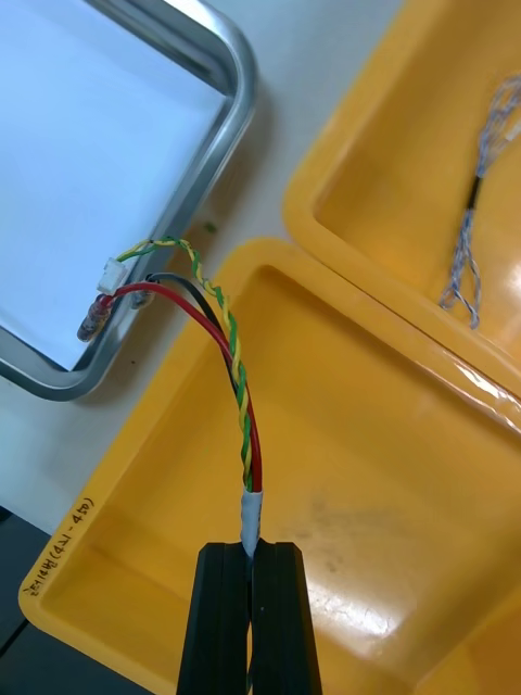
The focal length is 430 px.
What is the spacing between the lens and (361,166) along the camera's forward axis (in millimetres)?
269

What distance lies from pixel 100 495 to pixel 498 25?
366 mm

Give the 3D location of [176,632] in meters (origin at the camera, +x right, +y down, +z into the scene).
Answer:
(-0.058, 0.222, 0.330)

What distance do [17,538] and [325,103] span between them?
407 mm

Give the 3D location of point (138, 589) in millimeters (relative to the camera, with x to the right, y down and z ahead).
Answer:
(-91, 195, 342)

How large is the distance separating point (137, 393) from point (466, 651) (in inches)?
13.08

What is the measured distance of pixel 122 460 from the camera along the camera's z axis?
257 millimetres

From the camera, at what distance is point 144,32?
10.11 inches

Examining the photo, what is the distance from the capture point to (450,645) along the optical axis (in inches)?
13.71

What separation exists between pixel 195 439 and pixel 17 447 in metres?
0.144

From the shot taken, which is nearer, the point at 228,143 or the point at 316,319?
the point at 228,143

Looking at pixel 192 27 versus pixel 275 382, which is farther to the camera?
pixel 275 382

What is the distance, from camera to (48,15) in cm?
25.9

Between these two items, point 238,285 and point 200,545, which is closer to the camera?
point 238,285

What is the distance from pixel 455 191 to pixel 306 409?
174mm

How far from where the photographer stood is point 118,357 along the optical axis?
12.32 inches

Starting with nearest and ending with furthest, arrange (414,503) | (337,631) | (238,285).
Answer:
(238,285) < (414,503) < (337,631)

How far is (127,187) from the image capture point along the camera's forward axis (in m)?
0.281

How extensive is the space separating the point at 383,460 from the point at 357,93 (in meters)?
0.238

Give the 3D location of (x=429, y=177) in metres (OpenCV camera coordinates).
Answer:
(0.112, -0.107, 0.268)

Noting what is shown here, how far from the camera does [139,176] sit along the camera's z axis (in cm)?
27.9

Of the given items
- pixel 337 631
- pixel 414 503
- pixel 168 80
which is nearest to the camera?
pixel 168 80

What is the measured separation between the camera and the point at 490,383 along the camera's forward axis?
230 millimetres
